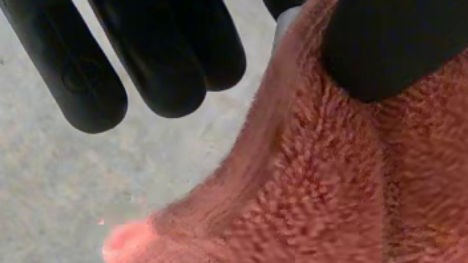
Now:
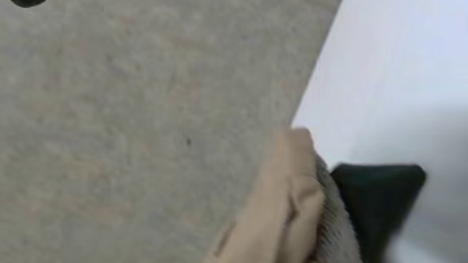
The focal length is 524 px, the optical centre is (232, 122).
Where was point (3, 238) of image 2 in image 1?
[23, 222]
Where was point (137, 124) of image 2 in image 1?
[168, 156]
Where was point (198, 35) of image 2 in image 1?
[239, 97]
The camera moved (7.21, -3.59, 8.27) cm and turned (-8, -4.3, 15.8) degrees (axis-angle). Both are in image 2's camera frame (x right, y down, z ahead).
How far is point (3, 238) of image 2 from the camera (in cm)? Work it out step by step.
Same point in image 1: (23, 222)
Lens distortion: small
Without the rotation = (23, 222) rotated by (8, 4.3, -15.8) degrees = (94, 192)
Disparity in x = 94 - 3 = 91 px
Pixels from centre = 94 - 232 = -138 px
Depth = (focal length * move right - pixels from centre * move ahead) / disparity = (524 * 7.21 - (-138) * 8.27) / 91 = (3778.04 - (-1141.26)) / 91 = 4919.3 / 91 = 54.1 cm
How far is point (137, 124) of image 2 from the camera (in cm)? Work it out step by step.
Same point in image 1: (168, 156)
Lens distortion: small
Without the rotation = (168, 156) rotated by (8, 4.3, -15.8) degrees = (209, 94)
Disparity in x = 209 - 137 = 72 px
Pixels from centre = 209 - 232 = -23 px
Depth = (focal length * move right - pixels from centre * move ahead) / disparity = (524 * 7.21 - (-23) * 8.27) / 72 = (3778.04 - (-190.21)) / 72 = 3968.25 / 72 = 55.1 cm
